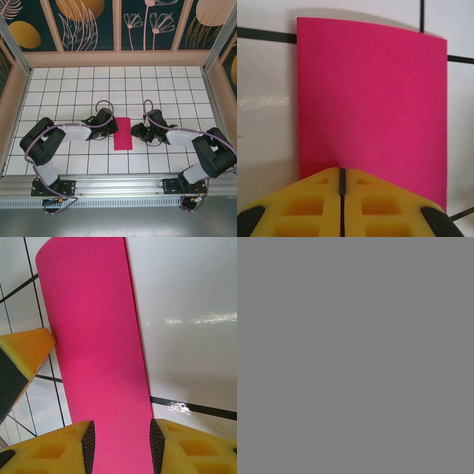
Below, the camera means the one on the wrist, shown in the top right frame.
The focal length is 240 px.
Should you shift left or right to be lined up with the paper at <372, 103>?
Right
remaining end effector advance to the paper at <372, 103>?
About 3.0 cm
